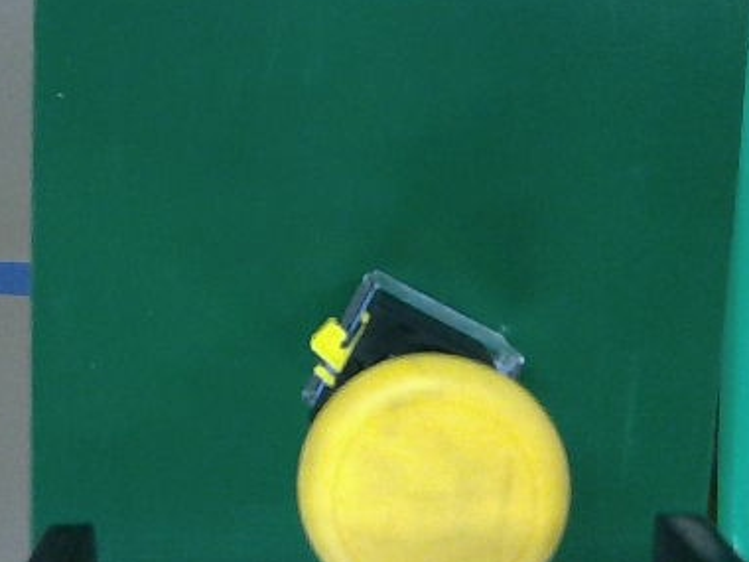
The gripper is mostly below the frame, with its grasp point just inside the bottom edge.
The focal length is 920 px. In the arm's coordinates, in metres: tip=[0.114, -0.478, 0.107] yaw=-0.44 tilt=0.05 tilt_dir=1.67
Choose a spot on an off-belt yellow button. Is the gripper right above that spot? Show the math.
Off-belt yellow button: pixel (430, 468)
Spot straight below the gripper: (369, 541)
Offset right in the picture ≈ 0.010 m
Offset up in the picture ≈ 0.017 m
Picture right, in the arm's axes = (cos(yaw), sin(yaw)) = (cos(-0.44), sin(-0.44)) = (0.905, -0.426)
Picture up, in the arm's axes = (-sin(yaw), cos(yaw)) = (0.426, 0.905)
Move = offset right × picture right + offset up × picture up = 0.010 × (0.905, -0.426) + 0.017 × (0.426, 0.905) = (0.016, 0.011) m
New position = tip + move = (0.114, -0.478) + (0.016, 0.011) = (0.130, -0.467) m
Length of the move = √(0.016² + 0.011²) = 0.019 m
Lined up (within 0.02 m)? 0.019 < 0.02, so yes
